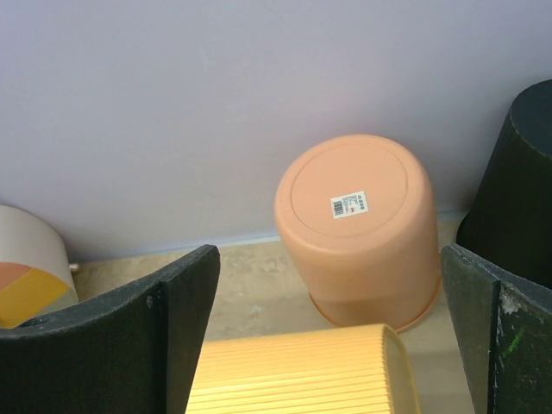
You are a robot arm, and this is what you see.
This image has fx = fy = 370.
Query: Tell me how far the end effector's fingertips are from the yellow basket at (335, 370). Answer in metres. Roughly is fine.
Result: ~0.18 metres
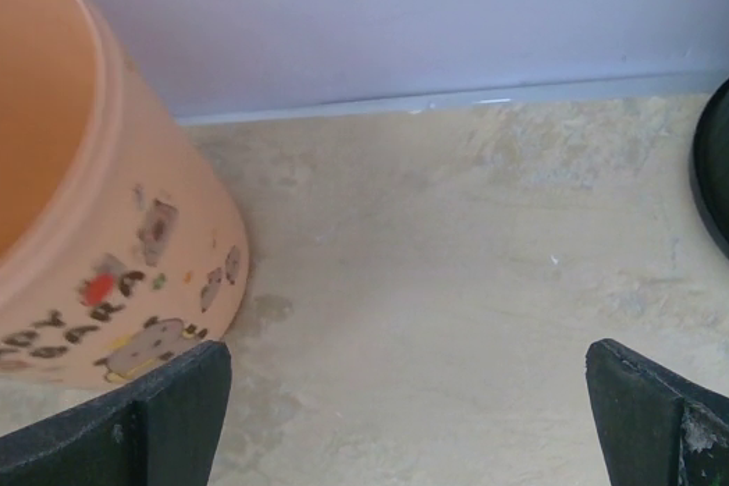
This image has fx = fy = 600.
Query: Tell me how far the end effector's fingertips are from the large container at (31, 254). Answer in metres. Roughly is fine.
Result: ~0.23 metres
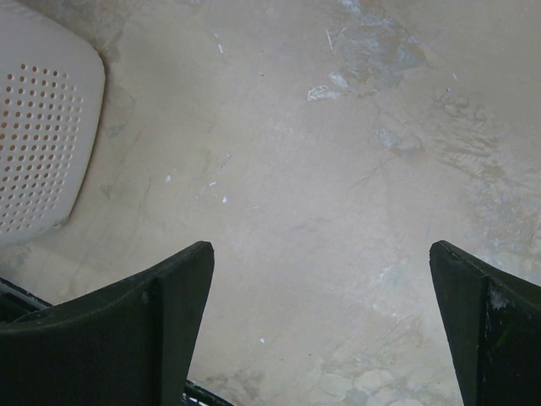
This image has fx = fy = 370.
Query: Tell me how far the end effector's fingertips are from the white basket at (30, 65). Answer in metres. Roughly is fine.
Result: ~0.33 metres
